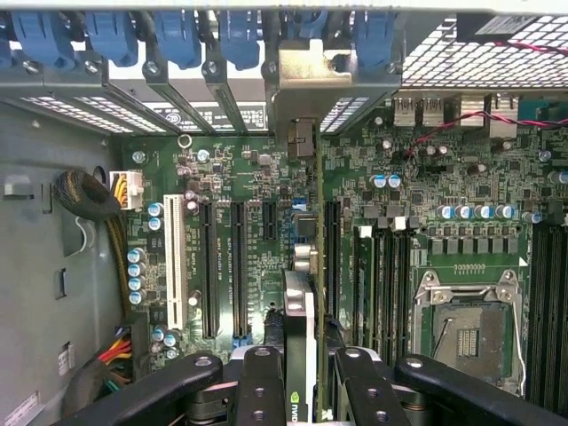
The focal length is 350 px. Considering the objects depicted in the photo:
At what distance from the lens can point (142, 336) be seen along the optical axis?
0.730ft

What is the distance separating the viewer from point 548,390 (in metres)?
0.243

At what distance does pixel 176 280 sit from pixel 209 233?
3.6cm

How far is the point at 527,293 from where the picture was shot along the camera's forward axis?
0.791 ft

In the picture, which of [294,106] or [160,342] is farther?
[160,342]

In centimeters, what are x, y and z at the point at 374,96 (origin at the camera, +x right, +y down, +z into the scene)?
(3.5, -4.7, 13.4)

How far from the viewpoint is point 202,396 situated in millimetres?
92

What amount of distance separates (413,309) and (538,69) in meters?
0.156

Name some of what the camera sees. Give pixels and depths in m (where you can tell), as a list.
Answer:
- gpu [300,306]
- bare CPU socket [466,328]: 0.240 m
- green motherboard [253,169]: 0.230 m

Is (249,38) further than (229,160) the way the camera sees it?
No

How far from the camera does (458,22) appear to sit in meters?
0.101

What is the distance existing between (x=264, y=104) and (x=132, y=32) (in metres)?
0.063

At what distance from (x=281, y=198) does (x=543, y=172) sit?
7.06 inches

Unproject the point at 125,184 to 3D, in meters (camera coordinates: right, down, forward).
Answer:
(-0.092, -0.019, 0.204)

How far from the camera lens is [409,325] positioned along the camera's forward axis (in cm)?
23.8

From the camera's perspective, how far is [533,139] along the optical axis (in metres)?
0.234

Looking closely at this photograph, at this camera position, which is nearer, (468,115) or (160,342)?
(468,115)

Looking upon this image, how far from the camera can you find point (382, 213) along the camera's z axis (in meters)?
0.234
